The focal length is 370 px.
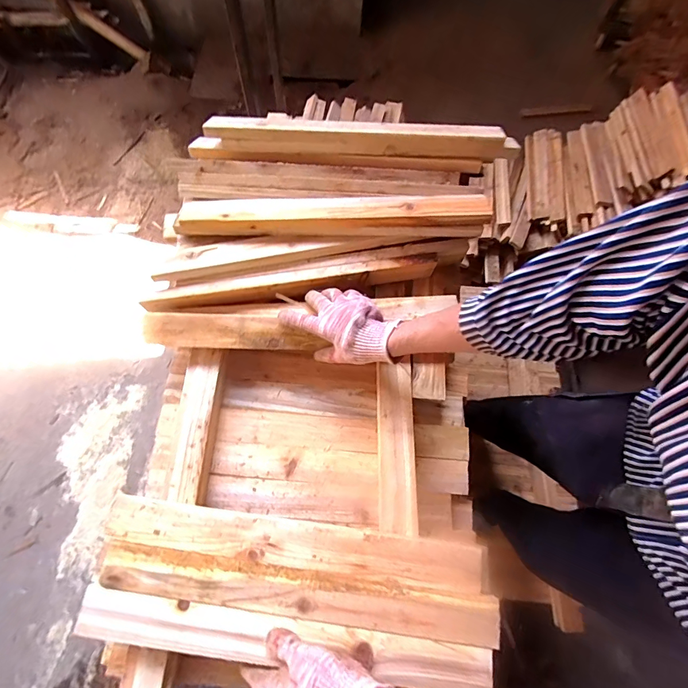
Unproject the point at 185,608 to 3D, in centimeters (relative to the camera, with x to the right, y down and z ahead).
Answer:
(-19.5, 32.4, 45.9)

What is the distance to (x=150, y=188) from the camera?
92.04 inches

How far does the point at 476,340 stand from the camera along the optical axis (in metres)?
0.426

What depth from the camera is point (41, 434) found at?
1.766 meters

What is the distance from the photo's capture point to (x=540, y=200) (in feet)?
5.105

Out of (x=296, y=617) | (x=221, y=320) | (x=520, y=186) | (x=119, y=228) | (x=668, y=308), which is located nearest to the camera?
(x=668, y=308)

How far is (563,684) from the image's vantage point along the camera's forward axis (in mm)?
1597

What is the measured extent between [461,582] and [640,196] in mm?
1478

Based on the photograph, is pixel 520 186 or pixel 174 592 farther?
pixel 520 186

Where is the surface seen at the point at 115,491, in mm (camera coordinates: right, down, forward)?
(-1022, 658, 1673)

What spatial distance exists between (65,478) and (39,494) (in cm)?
11.9

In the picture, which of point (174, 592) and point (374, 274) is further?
point (374, 274)

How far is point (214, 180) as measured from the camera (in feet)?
2.096

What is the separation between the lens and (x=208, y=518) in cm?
49.7

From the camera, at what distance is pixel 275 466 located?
1.944 feet

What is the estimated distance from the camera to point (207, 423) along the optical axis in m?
0.582

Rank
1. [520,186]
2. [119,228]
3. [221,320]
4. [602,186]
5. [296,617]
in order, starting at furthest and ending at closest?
[119,228]
[520,186]
[602,186]
[221,320]
[296,617]

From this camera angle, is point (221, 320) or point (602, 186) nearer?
point (221, 320)

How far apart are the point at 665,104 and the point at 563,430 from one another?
1605mm

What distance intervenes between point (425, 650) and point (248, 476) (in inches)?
12.79

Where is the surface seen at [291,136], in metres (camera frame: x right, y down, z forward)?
(-0.090, -0.353, 0.639)

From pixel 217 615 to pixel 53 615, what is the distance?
1.651 meters

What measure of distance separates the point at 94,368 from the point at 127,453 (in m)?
0.478
